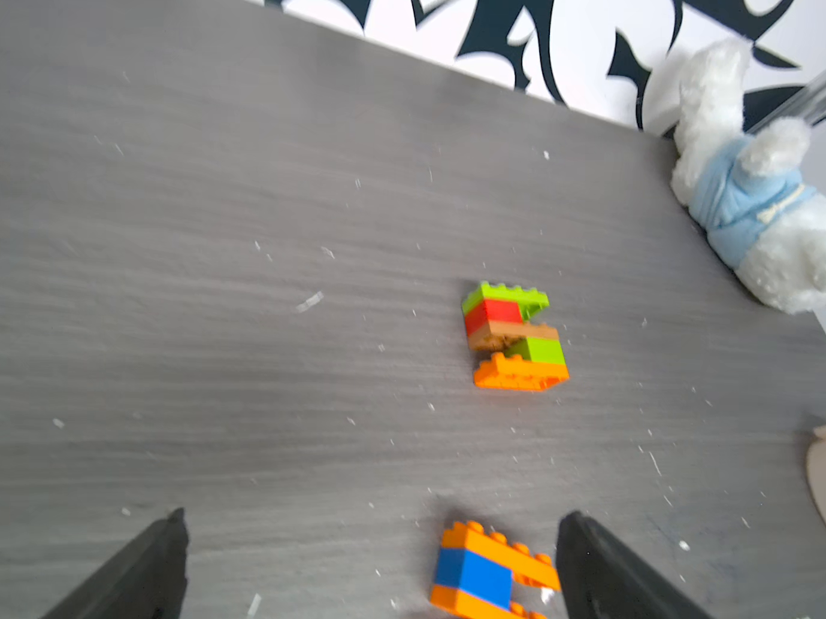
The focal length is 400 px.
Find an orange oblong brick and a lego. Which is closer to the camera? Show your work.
Orange oblong brick: at (505, 372), depth ≈ 29.1 cm
Lego: at (469, 572), depth ≈ 22.2 cm
Compare the depths: 22.2 < 29.1
Closer: lego
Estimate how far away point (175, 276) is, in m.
0.275
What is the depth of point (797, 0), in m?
0.487
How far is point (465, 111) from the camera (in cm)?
49.6
